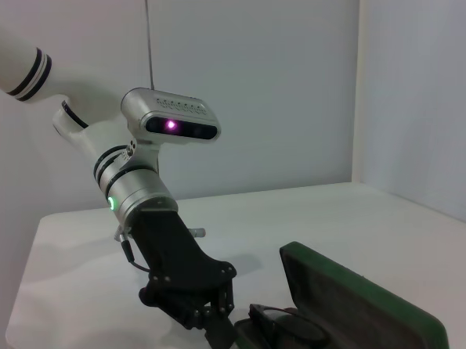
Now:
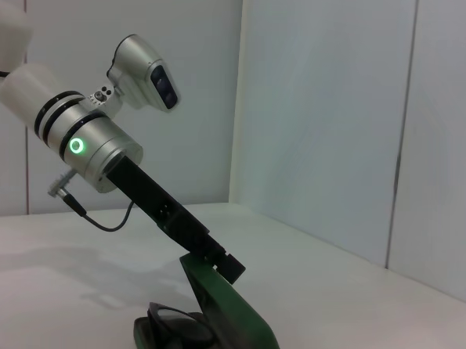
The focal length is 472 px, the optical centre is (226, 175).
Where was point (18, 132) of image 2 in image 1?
hidden
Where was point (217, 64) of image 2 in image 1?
[336, 38]
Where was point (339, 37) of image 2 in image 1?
out of view
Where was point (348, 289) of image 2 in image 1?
out of view
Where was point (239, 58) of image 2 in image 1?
[359, 29]
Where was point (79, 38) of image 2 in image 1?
[198, 29]
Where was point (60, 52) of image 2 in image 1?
[181, 44]
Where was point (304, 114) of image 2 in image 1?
[438, 85]
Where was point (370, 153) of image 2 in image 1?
out of view
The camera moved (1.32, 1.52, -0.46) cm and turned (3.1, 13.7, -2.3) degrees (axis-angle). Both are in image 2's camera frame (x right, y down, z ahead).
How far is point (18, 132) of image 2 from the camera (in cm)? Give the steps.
Match in image 1: hidden, so can't triangulate
Depth ≈ 75.3 cm
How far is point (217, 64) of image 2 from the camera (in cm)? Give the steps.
Match in image 1: (336, 38)
Lens distortion: small
With the camera's turn undone = (336, 38) rotated by (-3.1, -13.7, 2.3) degrees = (225, 71)
Shift in x = 225 - 217 = 8 px, too small to triangulate
Depth ≈ 90.1 cm
